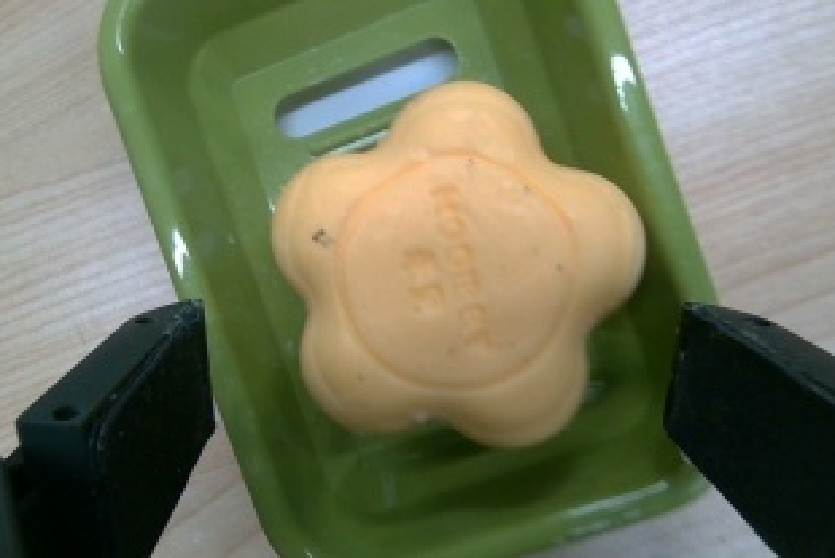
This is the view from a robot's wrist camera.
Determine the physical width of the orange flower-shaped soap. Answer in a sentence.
The true width of the orange flower-shaped soap is 6.0 centimeters.
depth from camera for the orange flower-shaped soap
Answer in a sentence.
The scene depth at the orange flower-shaped soap is 9.4 centimeters.
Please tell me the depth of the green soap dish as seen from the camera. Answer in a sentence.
The camera is separated from the green soap dish by 13.4 centimeters.
